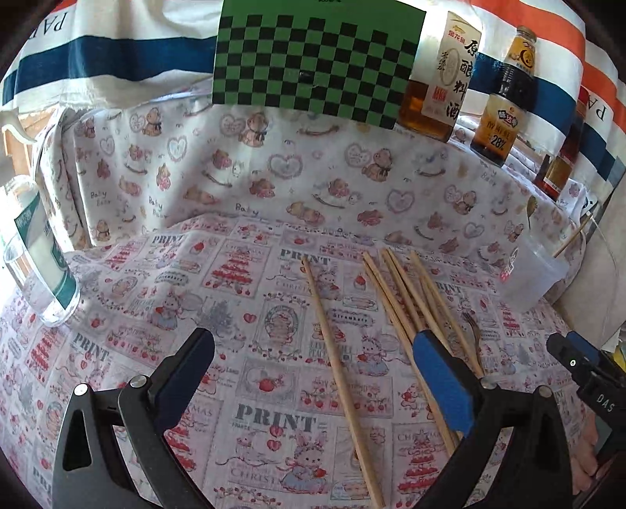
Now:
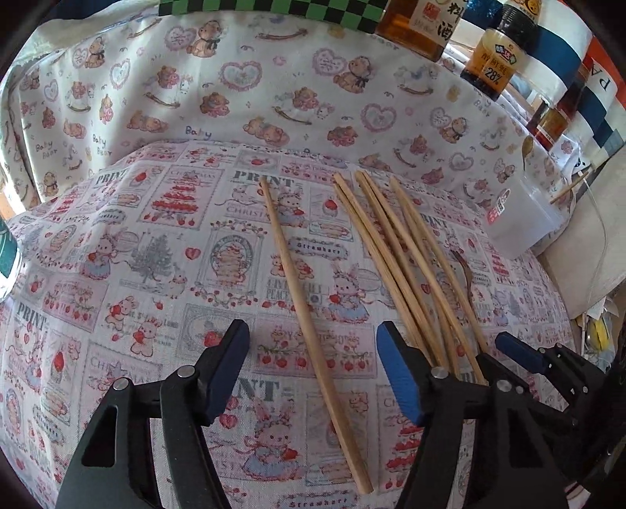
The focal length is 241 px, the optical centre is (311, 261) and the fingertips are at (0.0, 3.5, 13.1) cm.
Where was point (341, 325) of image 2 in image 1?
[366, 377]
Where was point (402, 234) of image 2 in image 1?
[418, 303]
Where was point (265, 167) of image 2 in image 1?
[306, 246]
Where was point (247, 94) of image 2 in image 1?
[290, 182]
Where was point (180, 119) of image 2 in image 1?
[232, 197]
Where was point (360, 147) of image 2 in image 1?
[385, 226]
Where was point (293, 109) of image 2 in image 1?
[328, 196]
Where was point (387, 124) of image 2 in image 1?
[407, 205]
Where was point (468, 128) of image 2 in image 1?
[478, 199]
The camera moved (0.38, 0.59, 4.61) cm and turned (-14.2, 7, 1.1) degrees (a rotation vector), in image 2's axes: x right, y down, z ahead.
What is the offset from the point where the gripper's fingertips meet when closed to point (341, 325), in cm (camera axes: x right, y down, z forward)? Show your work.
Match in image 1: (366, 377)
Lens distortion: too large to triangulate
Depth ≈ 14.5 cm
Right of the camera = (x - centre x) · depth / focal length = (341 - 311) · 14.5 / 241 = 1.8 cm
Down from the camera = (y - centre y) · depth / focal length = (325 - 261) · 14.5 / 241 = 3.9 cm
Offset = (right, down, depth) - fingertips = (1.8, 3.9, 14.5) - (0.0, 3.5, 13.1) = (1.8, 0.4, 1.4) cm
If I closed now, would that point be between the fingertips? maybe
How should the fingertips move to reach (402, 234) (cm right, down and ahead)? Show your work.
Match in image 1: (418, 303)
Lens distortion: too large to triangulate
Depth ≈ 19.3 cm
Right of the camera ≈ 7.7 cm
Down from the camera ≈ -2.3 cm
Offset = (right, down, depth) - fingertips = (7.7, -2.3, 19.3) - (0.0, 3.5, 13.1) = (7.7, -5.8, 6.2) cm
If I closed now, would that point be between the fingertips? no
